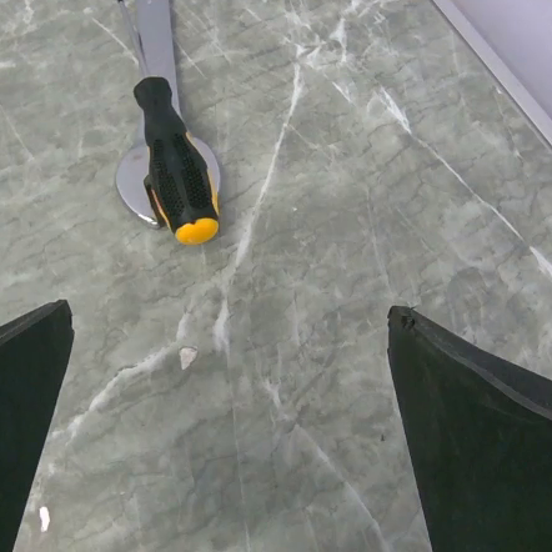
If one arm comes in from the left edge of the photo and another from the right, which arm is farther from the steel spanner at x=152, y=28, right or left?
(A) left
(B) right
Answer:
B
Which side edge, right or left, would the steel spanner at x=152, y=28 leave the frame through if it took the shortest horizontal path out?
(A) left
(B) right
Answer:
A
